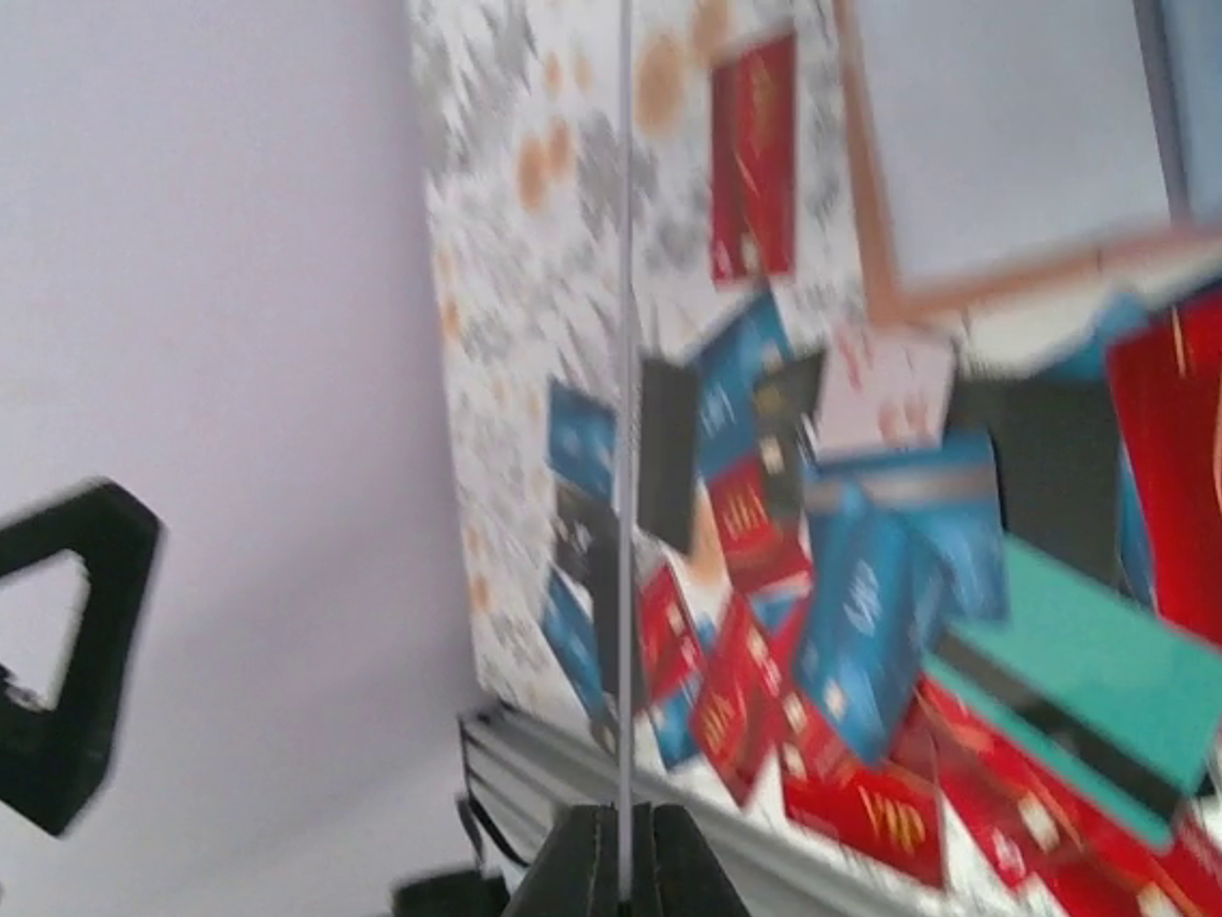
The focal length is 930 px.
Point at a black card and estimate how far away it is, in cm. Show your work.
Position in the image: (1048, 418)
Endpoints: (1031, 544), (1034, 378)
Apparent size = sqrt((1034 - 1031)^2 + (544 - 378)^2) = 166 px
Actual size: about 4.4 cm
Distance from the camera = focal length * actual size / apparent size = 930 * 4.4 / 166 = 24.7 cm
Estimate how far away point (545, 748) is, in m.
0.60
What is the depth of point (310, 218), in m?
0.70
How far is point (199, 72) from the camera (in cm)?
66.1
